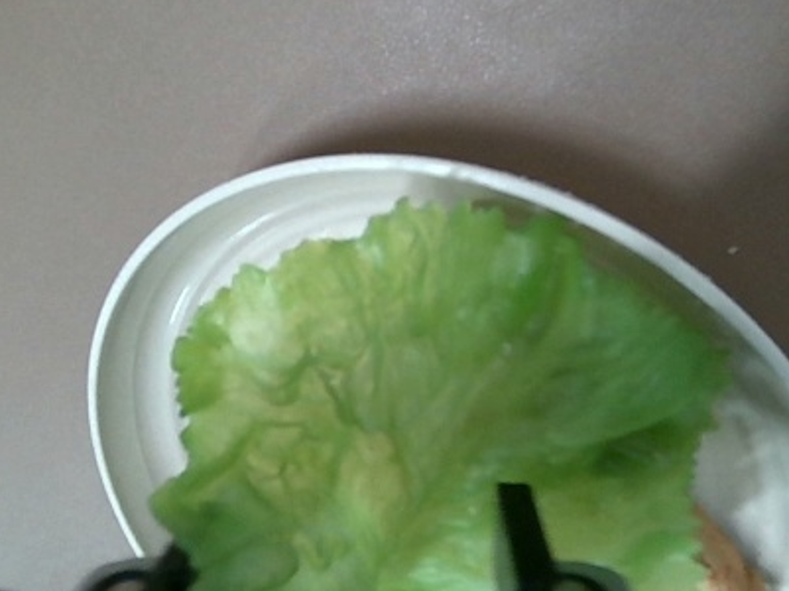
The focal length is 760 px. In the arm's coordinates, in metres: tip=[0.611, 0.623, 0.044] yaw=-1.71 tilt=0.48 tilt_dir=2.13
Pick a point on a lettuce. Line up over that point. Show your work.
Lettuce: at (443, 355)
Spot straight below the gripper: (447, 400)
Gap right in the image: about 0.017 m
Gap up in the image: about 0.048 m
Image right, in the arm's axes = (cos(yaw), sin(yaw)) = (cos(-1.71), sin(-1.71)) = (-0.139, -0.990)
Image up, in the arm's axes = (-sin(yaw), cos(yaw)) = (0.990, -0.139)
Move = gap right * image right + gap up * image up = 0.017 * (-0.139, -0.990) + 0.048 * (0.990, -0.139) = (0.045, -0.024) m
Goal = tip + move = (0.611, 0.623) + (0.045, -0.024) = (0.656, 0.599) m
Distance to move = sqrt(0.045^2 + (-0.024)^2) = 0.051 m
Lined up before moving (within 0.02 m)? 0.051 >= 0.02, so no
